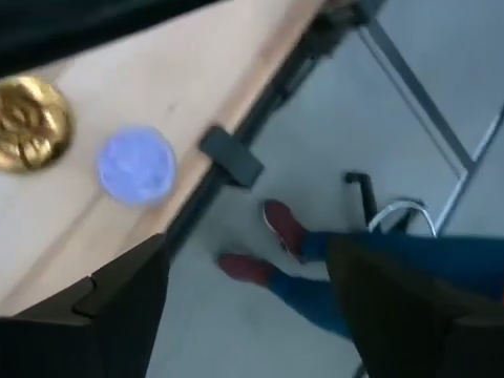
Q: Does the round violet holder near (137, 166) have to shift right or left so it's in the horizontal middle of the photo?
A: right
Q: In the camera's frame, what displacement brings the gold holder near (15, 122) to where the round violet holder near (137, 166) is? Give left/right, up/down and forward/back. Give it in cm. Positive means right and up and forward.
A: 7.4, -2.7, 1.0
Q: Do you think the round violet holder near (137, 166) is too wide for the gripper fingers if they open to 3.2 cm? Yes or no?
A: Yes.
